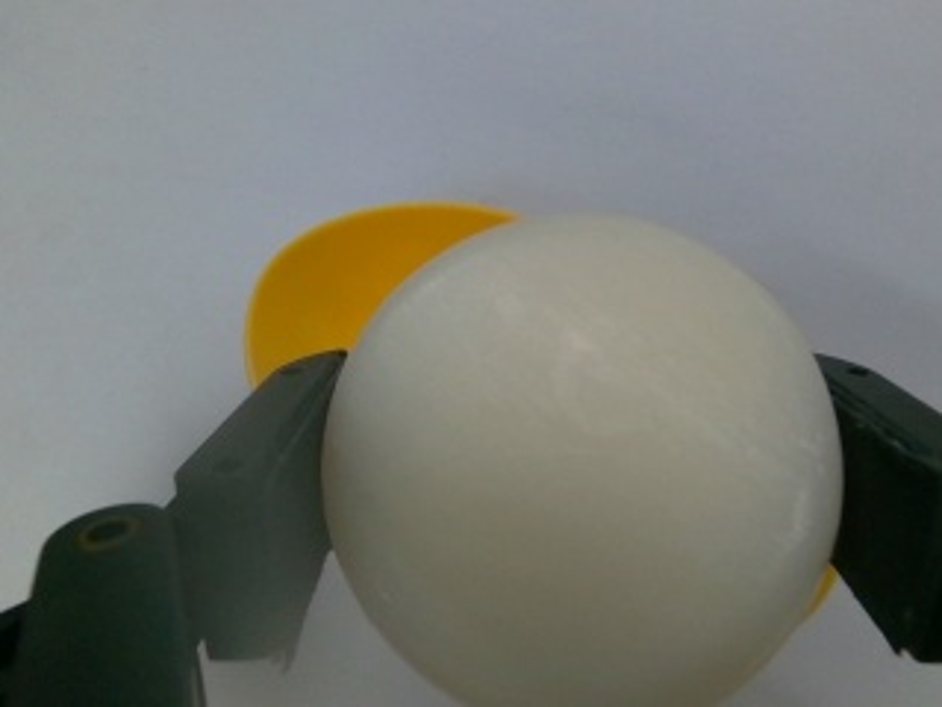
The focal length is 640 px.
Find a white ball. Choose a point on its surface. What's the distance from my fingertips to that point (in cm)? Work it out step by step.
Where the fingertips would meet: at (558, 390), depth ~ 11.2 cm
White ball: at (584, 484), depth ~ 6.4 cm
Forward = object depth - fingertip depth = 6.4 - 11.2 = -4.8 cm
Right of the fingertips ~ -0.1 cm
Down from the fingertips ~ 0.7 cm
Straight-line distance = sqrt(forward**2 + right**2 + down**2) = sqrt((-4.8)**2 + (-0.1)**2 + 0.7**2) = 4.9 cm
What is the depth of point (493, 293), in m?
0.071
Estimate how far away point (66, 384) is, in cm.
20.7
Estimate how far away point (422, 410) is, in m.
0.069
